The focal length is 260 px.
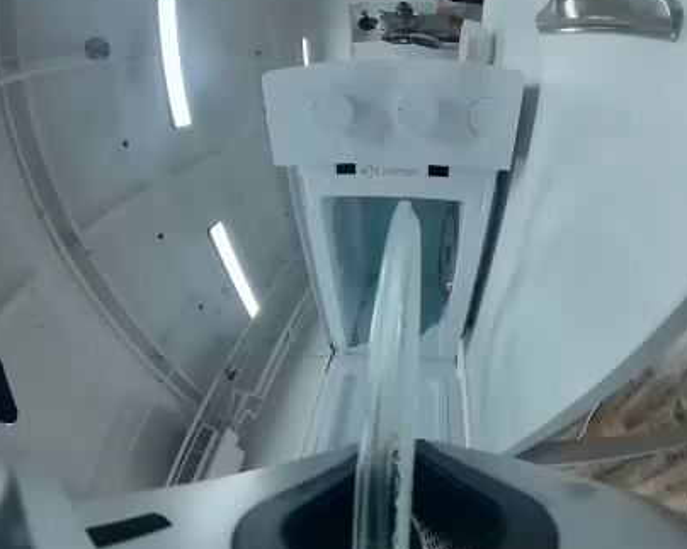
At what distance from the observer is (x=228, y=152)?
3330mm

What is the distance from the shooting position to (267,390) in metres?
3.051

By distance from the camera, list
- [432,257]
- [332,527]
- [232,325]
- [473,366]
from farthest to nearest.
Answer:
1. [232,325]
2. [432,257]
3. [473,366]
4. [332,527]

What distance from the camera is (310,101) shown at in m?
0.225

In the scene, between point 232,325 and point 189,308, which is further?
point 232,325

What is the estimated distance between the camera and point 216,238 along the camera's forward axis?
10.269ft

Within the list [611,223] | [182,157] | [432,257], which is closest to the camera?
[611,223]

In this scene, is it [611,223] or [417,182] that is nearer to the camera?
[611,223]

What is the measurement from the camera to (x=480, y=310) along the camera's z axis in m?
0.349

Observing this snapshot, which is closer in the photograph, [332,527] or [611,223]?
[332,527]

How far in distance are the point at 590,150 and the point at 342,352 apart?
45.4 centimetres

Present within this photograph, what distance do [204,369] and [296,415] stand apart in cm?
125.0

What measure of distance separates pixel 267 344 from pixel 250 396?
0.715m

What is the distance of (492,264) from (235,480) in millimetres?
349

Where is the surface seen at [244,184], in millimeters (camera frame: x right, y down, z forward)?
(-1386, -1256, 3583)

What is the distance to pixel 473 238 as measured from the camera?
0.957 ft

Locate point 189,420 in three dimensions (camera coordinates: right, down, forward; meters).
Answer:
(-1.810, 1.533, 2.485)

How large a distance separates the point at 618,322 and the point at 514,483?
10.6 cm

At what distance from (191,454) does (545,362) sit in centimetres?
329.1

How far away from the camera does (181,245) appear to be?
9.170 feet

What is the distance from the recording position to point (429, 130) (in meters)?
0.216

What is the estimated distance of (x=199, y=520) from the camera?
0.044 metres

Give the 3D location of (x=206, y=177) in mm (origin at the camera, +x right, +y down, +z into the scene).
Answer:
(-1668, -1194, 3056)
